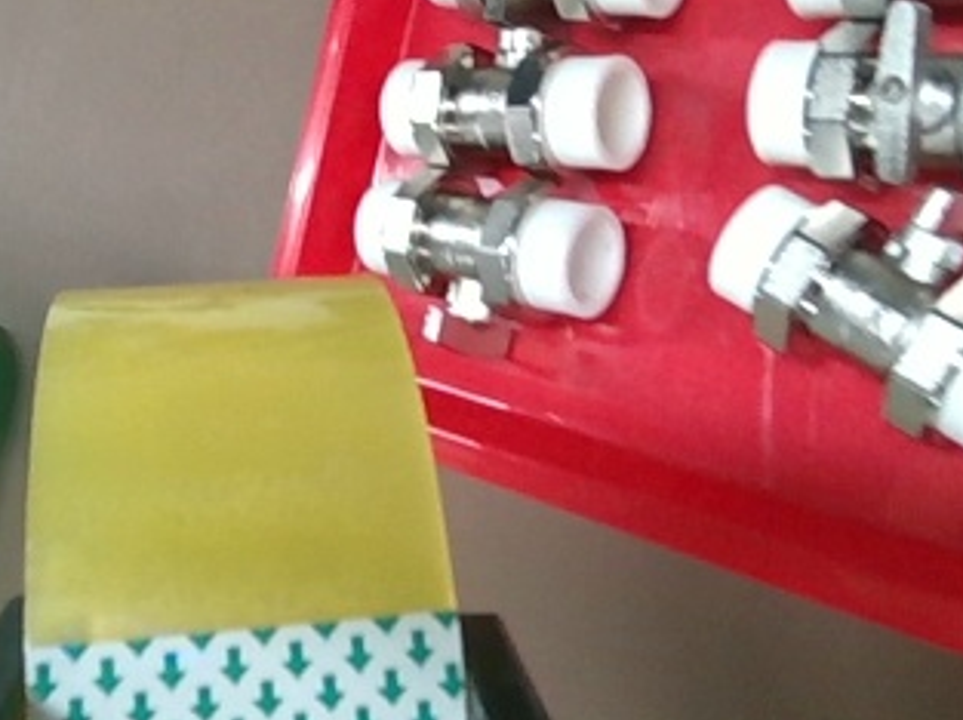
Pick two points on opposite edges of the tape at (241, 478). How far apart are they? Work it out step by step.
Physical span ≈ 5.1 cm
Edge pixels: (26, 624), (459, 624)
Apparent span = 459 − 26 = 433 px
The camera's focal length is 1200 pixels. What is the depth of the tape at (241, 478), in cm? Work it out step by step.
Distance = focal length × physical span ÷ apparent span = 1200 × 5.1 ÷ 433 = 14.1 cm
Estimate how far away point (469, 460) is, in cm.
45.5
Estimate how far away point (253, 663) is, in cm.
14.0
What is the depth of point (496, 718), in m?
0.13
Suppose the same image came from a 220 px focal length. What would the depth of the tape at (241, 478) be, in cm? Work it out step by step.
Distance = focal length × physical span ÷ apparent span = 220 × 5.1 ÷ 433 = 2.6 cm
